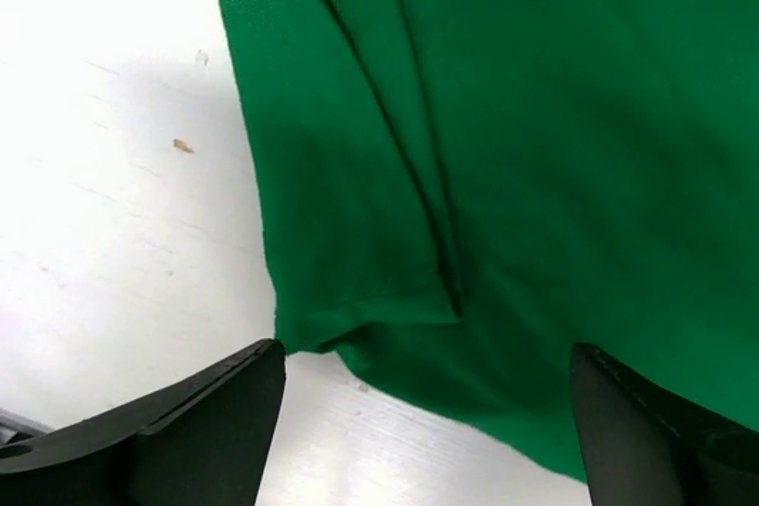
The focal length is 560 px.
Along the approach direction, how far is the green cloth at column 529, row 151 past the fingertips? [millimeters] approx. 35 mm
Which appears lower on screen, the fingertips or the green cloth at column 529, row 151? the fingertips
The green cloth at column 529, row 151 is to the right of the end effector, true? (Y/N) Y
